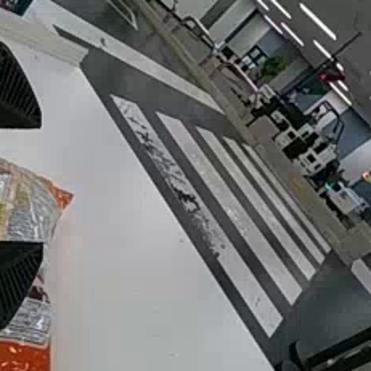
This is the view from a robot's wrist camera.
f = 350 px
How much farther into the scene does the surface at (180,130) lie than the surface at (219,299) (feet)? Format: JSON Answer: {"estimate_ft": 10.8}
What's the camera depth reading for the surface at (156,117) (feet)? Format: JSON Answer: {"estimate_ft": 11.6}
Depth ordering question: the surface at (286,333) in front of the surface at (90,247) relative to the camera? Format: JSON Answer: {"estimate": false}
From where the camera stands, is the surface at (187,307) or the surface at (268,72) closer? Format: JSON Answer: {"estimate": "surface at (187,307)"}
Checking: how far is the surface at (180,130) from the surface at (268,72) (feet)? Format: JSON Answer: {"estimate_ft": 34.7}
